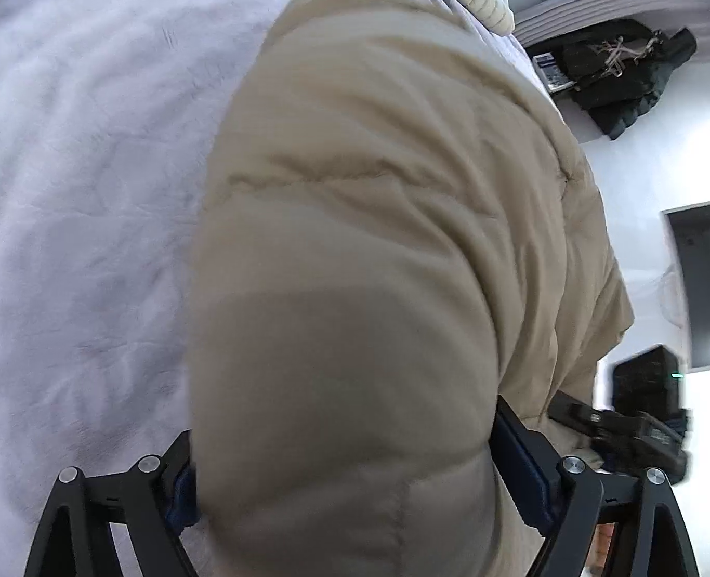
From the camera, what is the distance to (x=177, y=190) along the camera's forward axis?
14.1cm

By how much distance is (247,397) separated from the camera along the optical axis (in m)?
0.066

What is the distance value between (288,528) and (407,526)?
0.028 m

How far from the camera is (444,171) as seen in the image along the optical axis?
8.1cm

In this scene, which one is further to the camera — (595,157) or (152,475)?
(595,157)

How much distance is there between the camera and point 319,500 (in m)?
0.060

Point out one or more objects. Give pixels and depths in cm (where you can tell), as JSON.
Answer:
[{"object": "bed", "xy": [71, 188]}, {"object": "tan puffer jacket", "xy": [383, 214], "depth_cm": 7.5}]

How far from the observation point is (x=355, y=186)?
7.6cm

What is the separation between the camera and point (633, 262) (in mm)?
1106

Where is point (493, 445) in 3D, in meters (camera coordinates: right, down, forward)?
(0.045, 0.051, 0.089)

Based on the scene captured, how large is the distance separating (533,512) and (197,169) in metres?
0.202

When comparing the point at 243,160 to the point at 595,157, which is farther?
the point at 595,157

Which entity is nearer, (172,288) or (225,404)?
(225,404)

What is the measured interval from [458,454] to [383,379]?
0.104ft

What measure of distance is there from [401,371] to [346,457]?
23mm

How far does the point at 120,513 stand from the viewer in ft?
0.165

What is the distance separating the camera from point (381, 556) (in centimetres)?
5.8

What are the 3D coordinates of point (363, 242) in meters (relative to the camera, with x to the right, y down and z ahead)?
(0.002, -0.010, 0.072)
